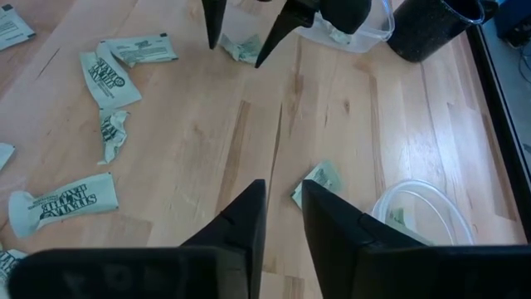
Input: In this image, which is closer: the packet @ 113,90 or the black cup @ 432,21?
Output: the packet
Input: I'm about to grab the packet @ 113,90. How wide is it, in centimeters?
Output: 3.1 centimeters
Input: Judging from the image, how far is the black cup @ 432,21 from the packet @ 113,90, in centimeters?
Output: 39.3 centimeters
